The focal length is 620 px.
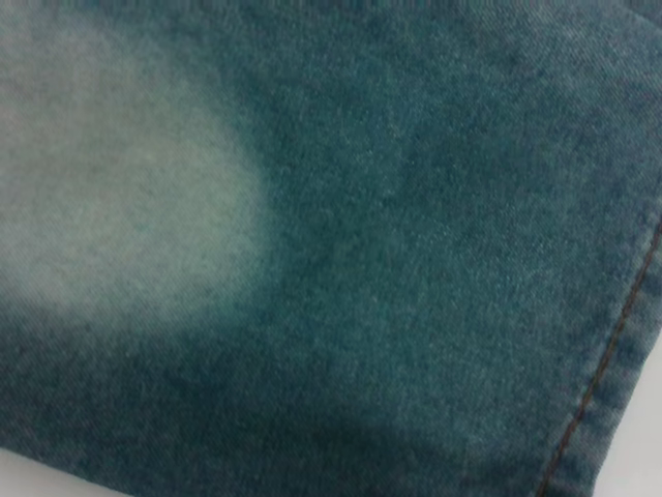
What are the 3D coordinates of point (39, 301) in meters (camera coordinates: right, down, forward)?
(-0.085, 0.015, 0.181)

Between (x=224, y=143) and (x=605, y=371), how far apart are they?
0.450 ft

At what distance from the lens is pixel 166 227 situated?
188mm

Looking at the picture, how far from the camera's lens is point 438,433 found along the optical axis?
0.607 ft

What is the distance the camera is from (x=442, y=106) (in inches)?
8.04

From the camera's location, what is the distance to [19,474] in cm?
17.8

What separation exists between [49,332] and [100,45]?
3.50 inches

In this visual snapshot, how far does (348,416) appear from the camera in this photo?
18.4 cm

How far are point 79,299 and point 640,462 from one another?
176 millimetres

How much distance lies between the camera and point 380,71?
0.204m

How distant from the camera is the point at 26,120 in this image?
19.0cm

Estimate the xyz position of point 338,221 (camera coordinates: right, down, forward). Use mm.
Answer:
(0, -9, 195)

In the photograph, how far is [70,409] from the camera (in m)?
0.177

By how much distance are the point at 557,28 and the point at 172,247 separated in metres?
0.139

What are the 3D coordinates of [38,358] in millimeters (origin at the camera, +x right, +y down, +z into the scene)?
(-84, 31, 178)

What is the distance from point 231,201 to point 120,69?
5.4 centimetres

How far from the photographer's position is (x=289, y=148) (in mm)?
198
